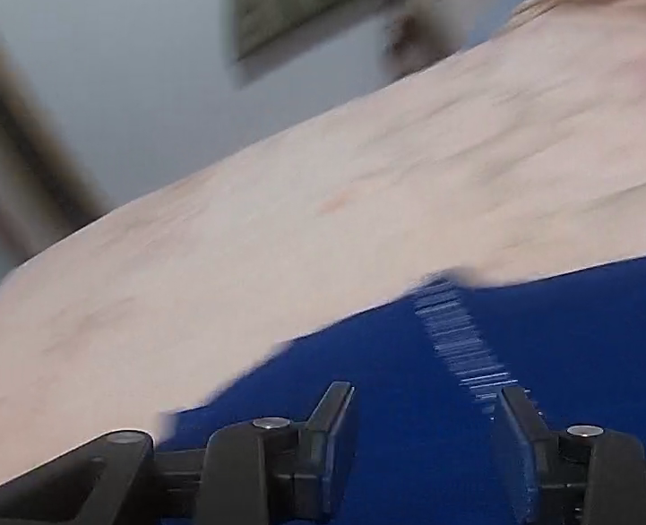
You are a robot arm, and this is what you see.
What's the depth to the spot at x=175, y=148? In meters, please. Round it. Estimated at 1.49m.
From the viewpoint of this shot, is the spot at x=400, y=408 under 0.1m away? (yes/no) No.
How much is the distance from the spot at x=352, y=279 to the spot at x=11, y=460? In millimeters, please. About 284mm apart.
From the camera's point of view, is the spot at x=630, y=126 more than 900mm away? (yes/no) No.
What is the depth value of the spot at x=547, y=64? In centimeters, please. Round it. Its depth is about 50cm.
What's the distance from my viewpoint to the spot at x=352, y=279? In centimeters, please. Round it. About 39cm.
